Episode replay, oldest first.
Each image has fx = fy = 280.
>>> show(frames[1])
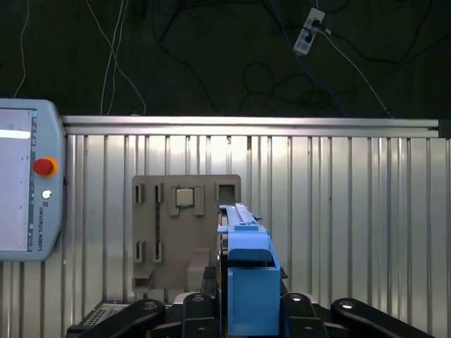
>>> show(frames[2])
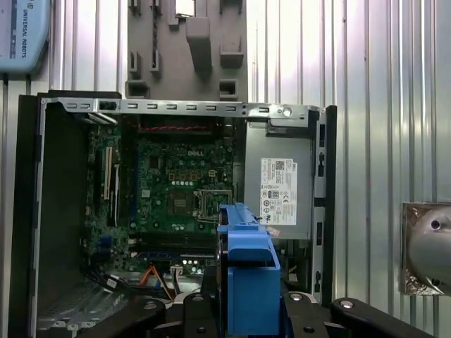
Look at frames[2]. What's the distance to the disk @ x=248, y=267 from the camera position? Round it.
Maybe 11 cm.

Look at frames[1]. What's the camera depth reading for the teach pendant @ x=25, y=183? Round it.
About 51 cm from the camera.

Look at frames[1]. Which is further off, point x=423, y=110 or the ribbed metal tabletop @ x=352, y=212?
point x=423, y=110

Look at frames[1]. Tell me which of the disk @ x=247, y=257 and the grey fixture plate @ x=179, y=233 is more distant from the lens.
The grey fixture plate, I'd say.

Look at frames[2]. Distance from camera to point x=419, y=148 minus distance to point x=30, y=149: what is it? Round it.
The gap is 19 cm.

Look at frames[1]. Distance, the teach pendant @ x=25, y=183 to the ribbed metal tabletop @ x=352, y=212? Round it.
It's about 63 cm.

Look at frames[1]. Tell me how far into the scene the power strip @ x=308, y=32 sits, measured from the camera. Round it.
It's about 139 cm away.

